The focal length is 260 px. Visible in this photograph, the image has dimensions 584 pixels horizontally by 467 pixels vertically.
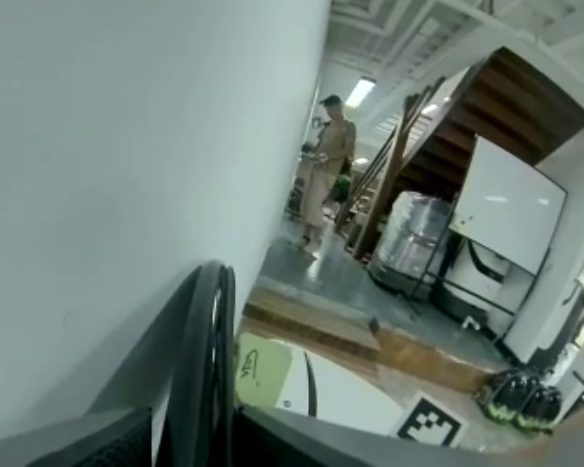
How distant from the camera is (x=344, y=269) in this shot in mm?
3236

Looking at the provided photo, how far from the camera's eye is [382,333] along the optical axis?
2.02 m

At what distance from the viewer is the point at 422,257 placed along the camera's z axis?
2.92 m

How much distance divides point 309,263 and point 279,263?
466mm

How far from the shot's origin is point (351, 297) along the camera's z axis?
243.5 centimetres

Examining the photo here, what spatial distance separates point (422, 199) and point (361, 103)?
2328 millimetres

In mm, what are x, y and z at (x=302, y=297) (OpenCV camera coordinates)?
(95, 496, 2100)

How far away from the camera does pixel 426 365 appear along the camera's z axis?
2032 mm

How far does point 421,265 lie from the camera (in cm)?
291.6

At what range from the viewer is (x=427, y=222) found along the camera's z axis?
2935 mm

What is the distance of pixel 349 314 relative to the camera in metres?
2.15

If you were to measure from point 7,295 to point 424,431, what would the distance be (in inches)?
13.87

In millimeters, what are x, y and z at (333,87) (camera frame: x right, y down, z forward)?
(733, -2227, 4096)

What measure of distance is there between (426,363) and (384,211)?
2.29m

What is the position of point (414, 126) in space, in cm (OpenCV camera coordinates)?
(166.5, -142.3, 359.8)

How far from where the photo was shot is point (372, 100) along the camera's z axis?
4340 millimetres

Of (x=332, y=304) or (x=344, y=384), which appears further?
(x=332, y=304)

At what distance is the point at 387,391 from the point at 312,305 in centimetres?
83.2

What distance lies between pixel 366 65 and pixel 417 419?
3.82 m
